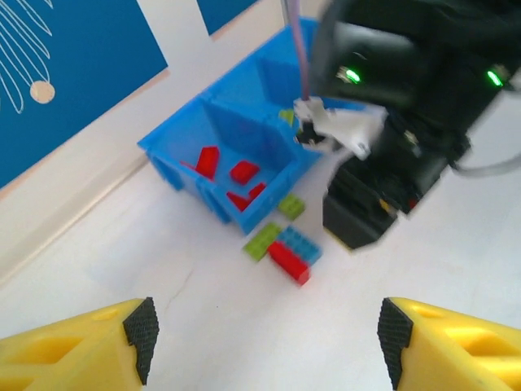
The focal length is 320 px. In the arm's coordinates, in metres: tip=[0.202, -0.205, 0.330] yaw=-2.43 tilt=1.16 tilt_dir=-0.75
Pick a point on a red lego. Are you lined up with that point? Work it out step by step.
Red lego: at (281, 254)
Spot straight below the gripper: below the image
Error right in the image ≈ -0.050 m
Error up in the image ≈ 0.187 m
Image right, in the arm's axes = (cos(yaw), sin(yaw)) = (cos(-2.43), sin(-2.43)) = (-0.757, -0.653)
Image up, in the arm's axes = (-sin(yaw), cos(yaw)) = (0.653, -0.757)
Move = error right * image right + error up * image up = -0.050 * (-0.757, -0.653) + 0.187 * (0.653, -0.757) = (0.160, -0.109) m
New position = tip + move = (0.202, -0.205) + (0.160, -0.109) = (0.362, -0.314) m
Distance to move = sqrt(0.160^2 + (-0.109)^2) = 0.194 m
Lined up (within 0.02 m)? 0.194 >= 0.02, so no
